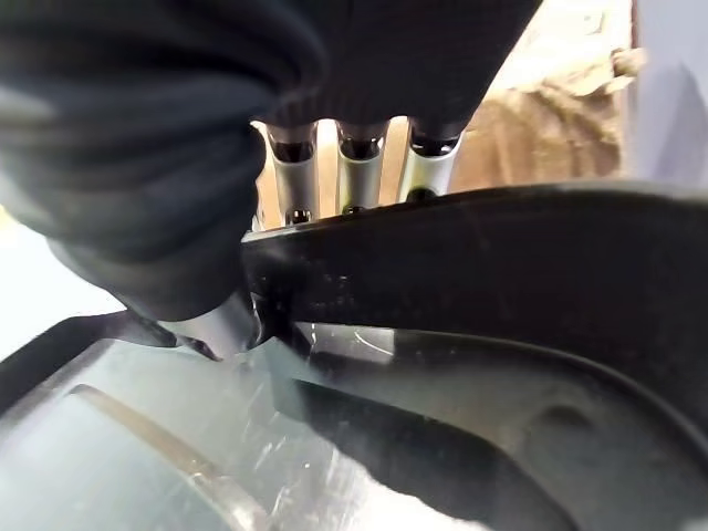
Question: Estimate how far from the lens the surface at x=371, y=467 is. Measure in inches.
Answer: 3.2

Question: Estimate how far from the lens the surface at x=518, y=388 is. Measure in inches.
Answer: 3.5

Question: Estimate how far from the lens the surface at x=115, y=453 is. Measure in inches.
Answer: 3.7

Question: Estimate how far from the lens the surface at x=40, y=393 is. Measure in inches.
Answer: 4.5

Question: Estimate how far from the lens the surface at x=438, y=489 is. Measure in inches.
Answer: 3.0

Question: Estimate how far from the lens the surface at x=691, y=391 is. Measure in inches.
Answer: 3.0

